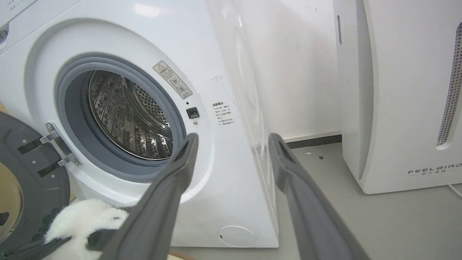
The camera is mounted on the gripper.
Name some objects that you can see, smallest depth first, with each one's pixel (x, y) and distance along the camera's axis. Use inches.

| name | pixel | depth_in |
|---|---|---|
| black and white plush toy | [90, 224] | 11.5 |
| white air purifier | [400, 67] | 14.8 |
| white washing machine | [114, 87] | 23.4 |

